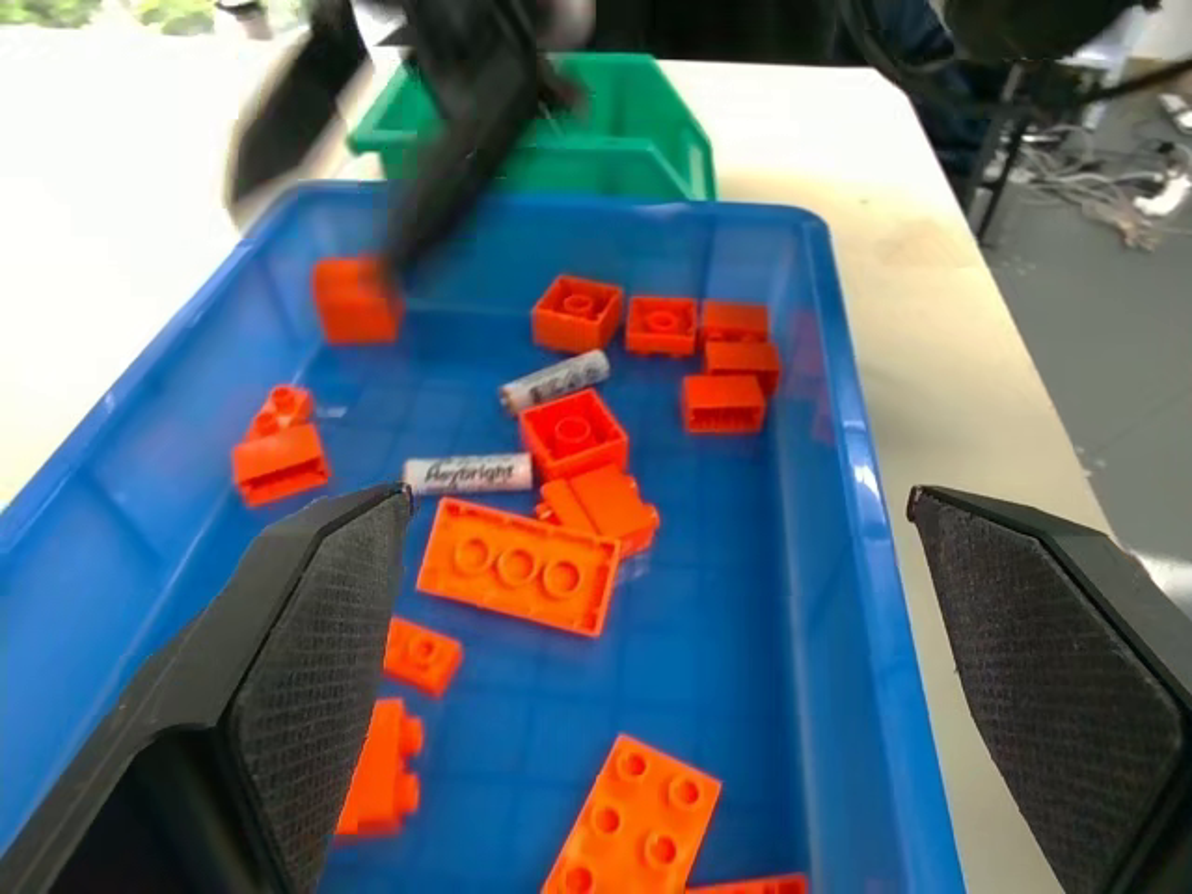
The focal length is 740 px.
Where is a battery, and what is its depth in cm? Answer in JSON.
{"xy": [578, 373], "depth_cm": 29.0}
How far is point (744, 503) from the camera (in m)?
0.259
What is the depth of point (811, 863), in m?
0.172
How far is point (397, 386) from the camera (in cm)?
30.3
